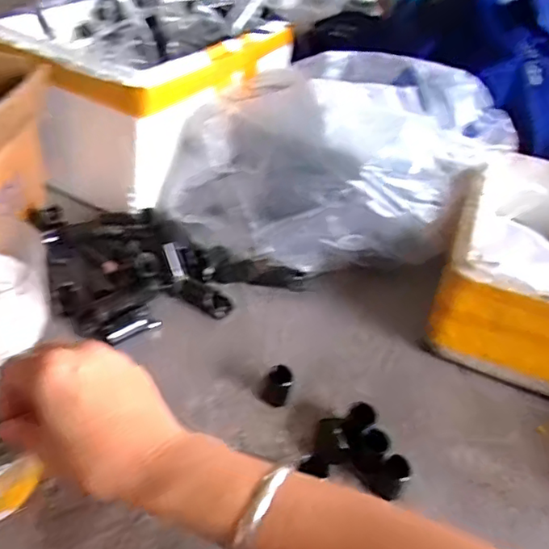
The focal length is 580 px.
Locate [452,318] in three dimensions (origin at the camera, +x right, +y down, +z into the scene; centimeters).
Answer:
(15.5, 3.8, 51.0)

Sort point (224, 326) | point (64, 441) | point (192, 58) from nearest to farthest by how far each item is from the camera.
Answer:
point (64, 441), point (224, 326), point (192, 58)

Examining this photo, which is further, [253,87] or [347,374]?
[253,87]

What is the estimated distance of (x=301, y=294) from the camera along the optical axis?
0.579 meters

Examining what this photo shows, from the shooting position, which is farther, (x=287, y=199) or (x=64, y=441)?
(x=287, y=199)

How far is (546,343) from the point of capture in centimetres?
48.2

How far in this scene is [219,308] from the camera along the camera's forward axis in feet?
1.762

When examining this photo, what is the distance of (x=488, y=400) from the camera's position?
506 mm

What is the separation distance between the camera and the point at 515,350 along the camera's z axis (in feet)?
1.639

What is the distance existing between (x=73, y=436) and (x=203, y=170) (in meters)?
0.364

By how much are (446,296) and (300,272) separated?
15.1cm

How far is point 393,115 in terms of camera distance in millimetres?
580

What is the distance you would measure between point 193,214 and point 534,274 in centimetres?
34.4

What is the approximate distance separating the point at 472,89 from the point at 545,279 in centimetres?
22.8

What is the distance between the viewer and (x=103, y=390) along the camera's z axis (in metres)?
0.311

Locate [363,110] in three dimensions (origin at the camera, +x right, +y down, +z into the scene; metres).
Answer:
(0.087, -0.160, 0.571)

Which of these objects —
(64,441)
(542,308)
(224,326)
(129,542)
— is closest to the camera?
(64,441)

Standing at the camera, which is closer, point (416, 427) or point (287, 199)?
point (416, 427)

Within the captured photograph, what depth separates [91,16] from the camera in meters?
0.707

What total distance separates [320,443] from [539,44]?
656mm

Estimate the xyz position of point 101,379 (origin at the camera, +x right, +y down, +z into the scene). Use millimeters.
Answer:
(-96, 58, 315)

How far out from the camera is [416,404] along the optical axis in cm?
49.2

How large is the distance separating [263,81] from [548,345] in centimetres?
40.8
